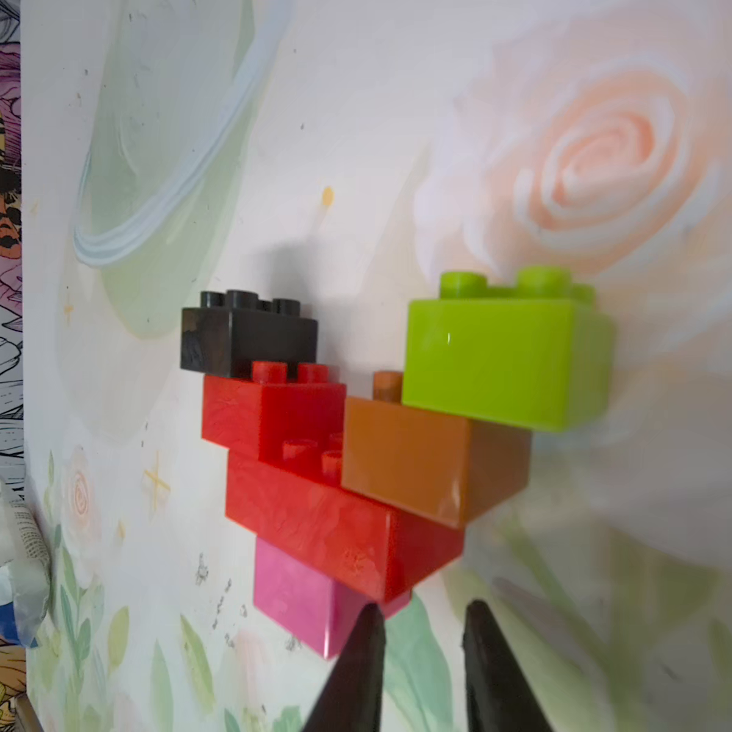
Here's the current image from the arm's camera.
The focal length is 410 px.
In a horizontally flipped copy of this image, which side of the black lego brick at (240, 329) would the orange-brown brick at (443, 466) be on, left or right?
Answer:
left
Measuring how far the orange-brown brick at (443, 466) is from the pink brick at (318, 601), with the tape's end hooked on the pink brick at (318, 601), which way does the tape run across the photo: right or left?
Answer:
right
In a depth map from this camera where larger values mean farther, would the orange-brown brick at (443, 466) have a larger value than the black lego brick at (240, 329)?
Answer:
no
If a background remover erased everything farther away than the nearer of the orange-brown brick at (443, 466) and the black lego brick at (240, 329), would the orange-brown brick at (443, 466) survive?
Answer:
yes
